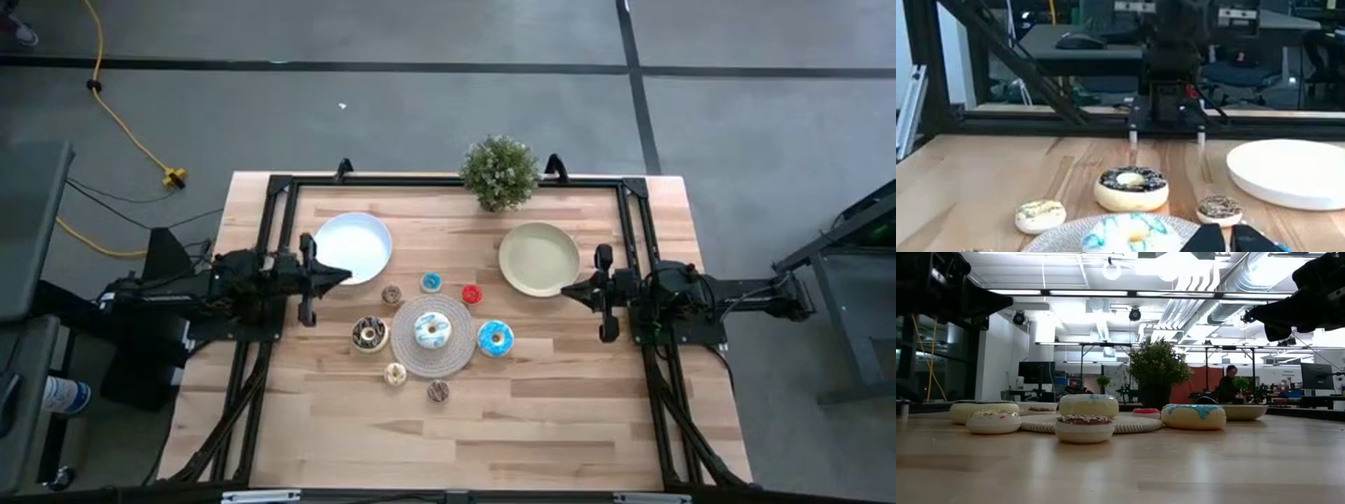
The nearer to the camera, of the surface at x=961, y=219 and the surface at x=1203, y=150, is the surface at x=961, y=219.
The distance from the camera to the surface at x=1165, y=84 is 74.0 centimeters.
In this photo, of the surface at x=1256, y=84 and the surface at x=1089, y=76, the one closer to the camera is the surface at x=1089, y=76.
